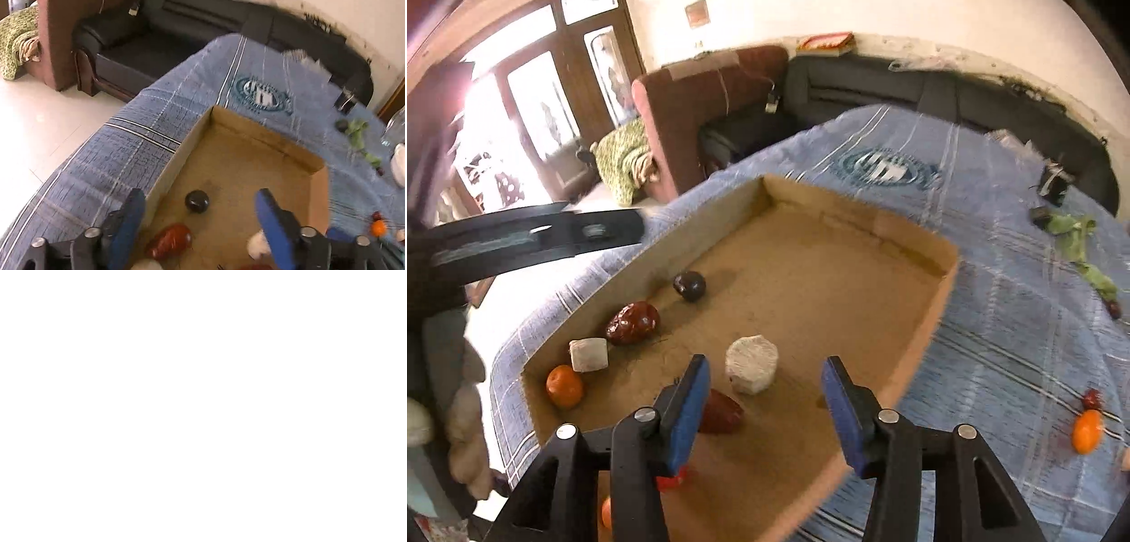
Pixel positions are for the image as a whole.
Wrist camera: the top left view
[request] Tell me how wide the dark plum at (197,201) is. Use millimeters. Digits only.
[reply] 26
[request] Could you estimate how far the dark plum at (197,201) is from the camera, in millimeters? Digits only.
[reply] 203
